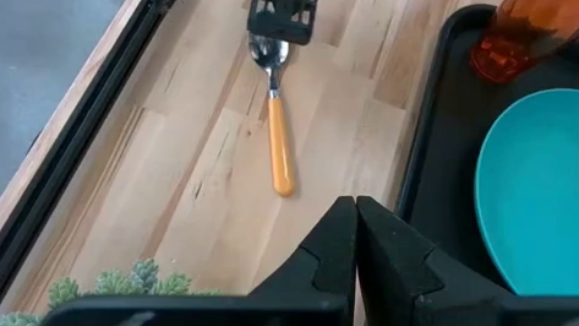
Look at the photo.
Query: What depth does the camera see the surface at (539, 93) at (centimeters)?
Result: 39.0 cm.
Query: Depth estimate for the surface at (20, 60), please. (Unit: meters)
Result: 1.293 m.
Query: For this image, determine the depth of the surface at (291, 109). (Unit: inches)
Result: 15.9 in.
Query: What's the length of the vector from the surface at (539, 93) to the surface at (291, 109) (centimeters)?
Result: 25.9 cm.
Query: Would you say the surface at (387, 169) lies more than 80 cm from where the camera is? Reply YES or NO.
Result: NO.
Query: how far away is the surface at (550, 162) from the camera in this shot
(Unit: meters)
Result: 0.405 m.
